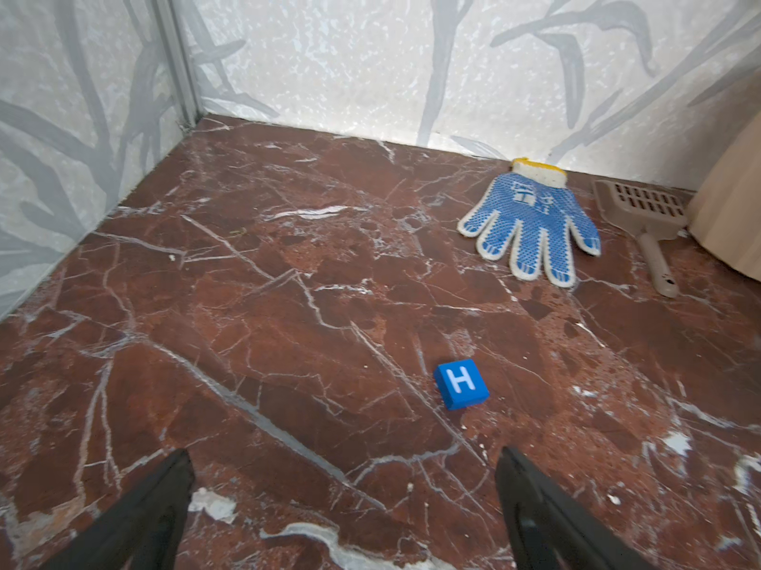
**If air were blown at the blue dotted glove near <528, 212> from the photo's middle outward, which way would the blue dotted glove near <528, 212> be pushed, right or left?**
Right

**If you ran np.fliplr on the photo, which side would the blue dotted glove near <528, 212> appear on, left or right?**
Left

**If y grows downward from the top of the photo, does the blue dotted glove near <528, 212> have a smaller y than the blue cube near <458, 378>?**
Yes

